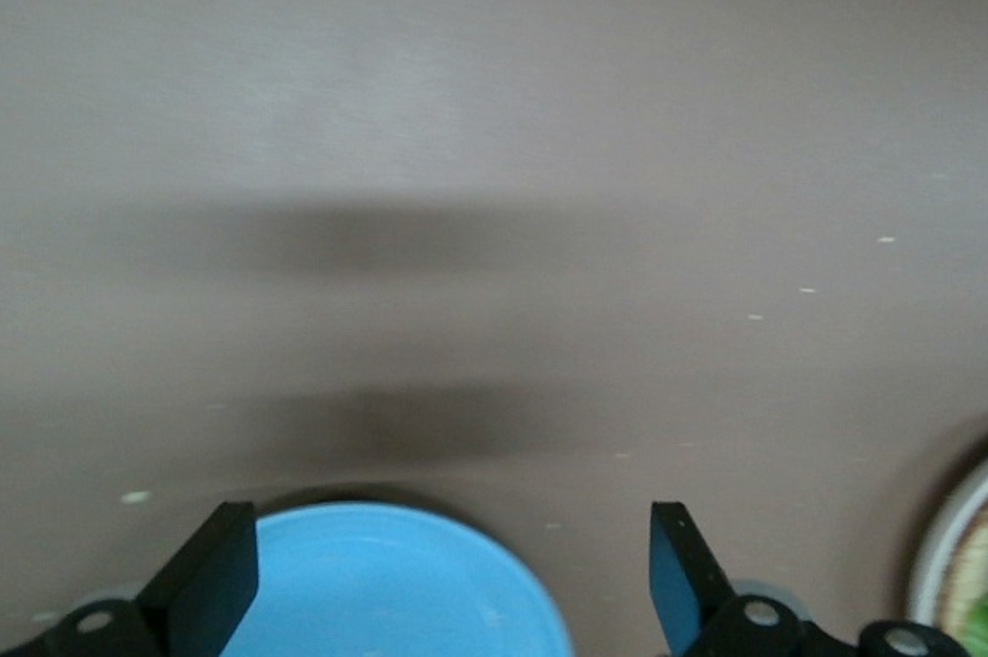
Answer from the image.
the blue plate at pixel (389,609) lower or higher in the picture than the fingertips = Lower
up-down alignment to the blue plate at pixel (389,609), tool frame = Down by 10 centimeters
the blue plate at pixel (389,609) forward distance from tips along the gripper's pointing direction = 12 centimeters
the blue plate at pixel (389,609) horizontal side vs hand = Left
